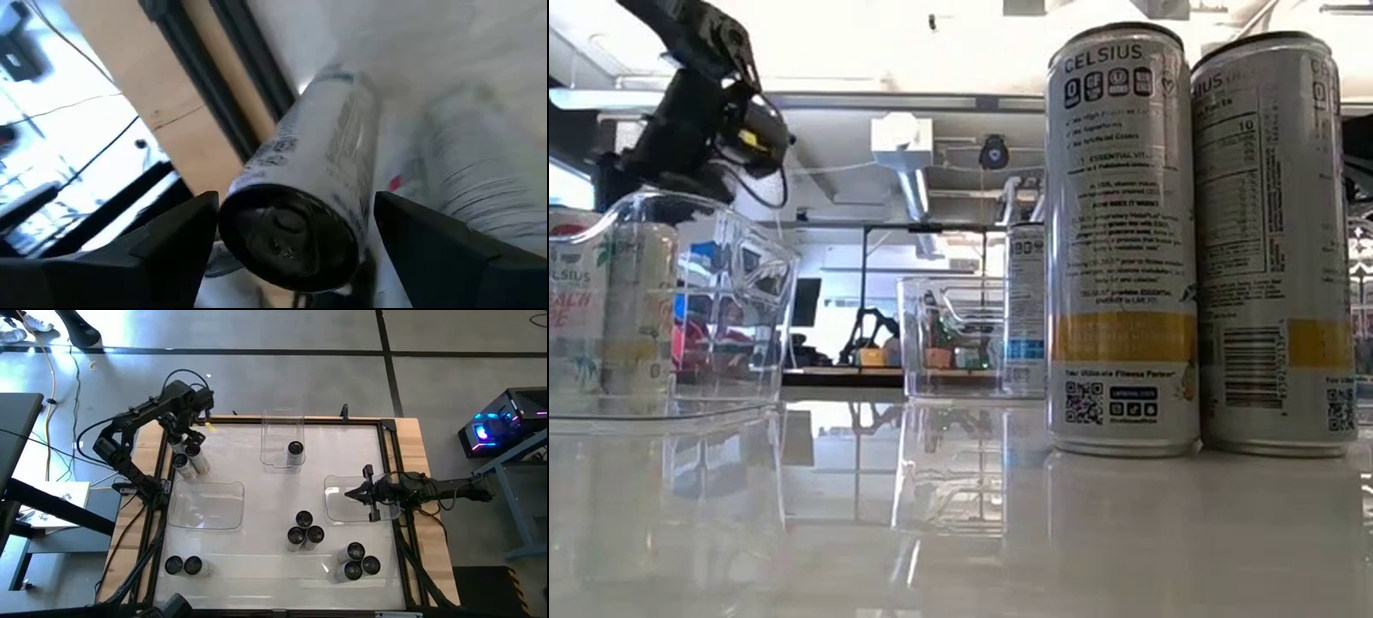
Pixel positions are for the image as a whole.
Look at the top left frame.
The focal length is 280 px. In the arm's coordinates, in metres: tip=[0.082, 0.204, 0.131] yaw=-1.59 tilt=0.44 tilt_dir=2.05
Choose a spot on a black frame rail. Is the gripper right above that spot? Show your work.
Black frame rail: at (248, 59)
Spot straight below the gripper: (301, 204)
Gap right in the picture: about -0.093 m
Gap up in the picture: about 0.020 m
Picture right, in the arm's axes = (cos(yaw), sin(yaw)) = (cos(-1.59), sin(-1.59)) = (-0.019, -1.000)
Picture up, in the arm's axes = (-sin(yaw), cos(yaw)) = (1.000, -0.019)
Move = gap right * picture right + gap up * picture up = -0.093 * (-0.019, -1.000) + 0.020 * (1.000, -0.019) = (0.022, 0.093) m
Target = tip + move = (0.082, 0.204) + (0.022, 0.093) = (0.104, 0.297) m
Length of the move = sqrt(0.022^2 + 0.093^2) = 0.096 m
Lined up (within 0.02 m)? 0.096 >= 0.02, so no
